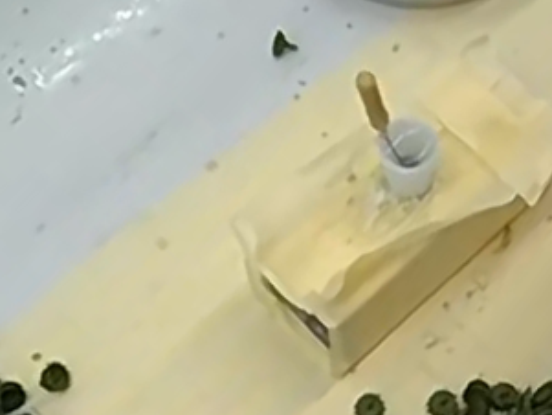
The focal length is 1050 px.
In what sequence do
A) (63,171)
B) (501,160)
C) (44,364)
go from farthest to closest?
(63,171) > (44,364) > (501,160)

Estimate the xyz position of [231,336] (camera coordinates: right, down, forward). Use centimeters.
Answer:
(-1.1, 3.3, 27.2)

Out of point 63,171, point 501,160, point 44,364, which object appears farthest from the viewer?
point 63,171

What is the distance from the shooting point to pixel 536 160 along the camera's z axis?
24.5 centimetres

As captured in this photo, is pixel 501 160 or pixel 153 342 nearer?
pixel 501 160

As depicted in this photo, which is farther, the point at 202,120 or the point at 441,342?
the point at 202,120

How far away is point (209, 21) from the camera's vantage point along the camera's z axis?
12.57 inches

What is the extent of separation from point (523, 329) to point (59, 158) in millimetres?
137

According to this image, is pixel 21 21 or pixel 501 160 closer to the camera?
pixel 501 160

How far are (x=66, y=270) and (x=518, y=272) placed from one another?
0.388 feet

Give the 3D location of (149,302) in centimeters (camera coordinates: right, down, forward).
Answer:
(-3.2, 2.4, 28.0)

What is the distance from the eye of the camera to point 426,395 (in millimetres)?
256

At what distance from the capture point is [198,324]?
27.5 cm

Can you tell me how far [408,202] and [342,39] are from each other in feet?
0.270

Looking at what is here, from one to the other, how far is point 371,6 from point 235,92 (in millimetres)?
49

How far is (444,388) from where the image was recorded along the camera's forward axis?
25.6cm

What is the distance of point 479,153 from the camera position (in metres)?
0.249

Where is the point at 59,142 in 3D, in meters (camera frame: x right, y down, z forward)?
(-0.060, -0.019, 0.307)

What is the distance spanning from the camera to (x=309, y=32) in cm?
31.3

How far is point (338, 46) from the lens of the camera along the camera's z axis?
309 mm

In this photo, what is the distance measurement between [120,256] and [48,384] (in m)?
0.038

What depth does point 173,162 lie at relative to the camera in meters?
0.299

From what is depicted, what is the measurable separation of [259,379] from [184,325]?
24 millimetres
